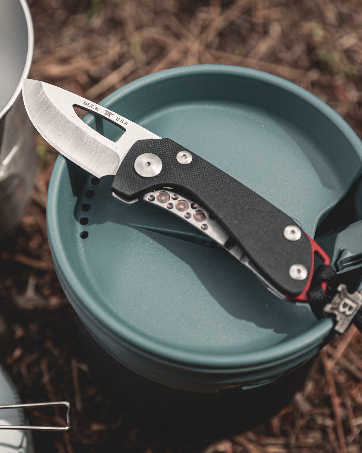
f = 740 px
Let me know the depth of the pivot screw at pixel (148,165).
262mm
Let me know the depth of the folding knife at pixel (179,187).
261mm
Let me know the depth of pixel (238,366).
247mm
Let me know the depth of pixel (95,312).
251mm
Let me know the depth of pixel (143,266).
269mm
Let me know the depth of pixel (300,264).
249mm
